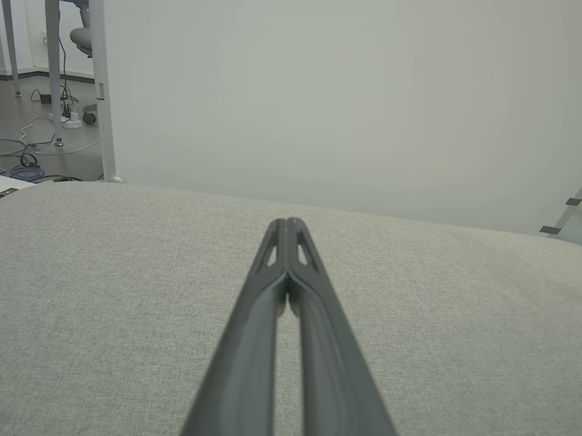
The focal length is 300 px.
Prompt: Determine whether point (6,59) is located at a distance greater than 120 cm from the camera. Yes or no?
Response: Yes.

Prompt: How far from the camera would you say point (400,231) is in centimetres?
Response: 48 cm.

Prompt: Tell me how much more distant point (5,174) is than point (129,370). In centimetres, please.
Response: 83 cm.

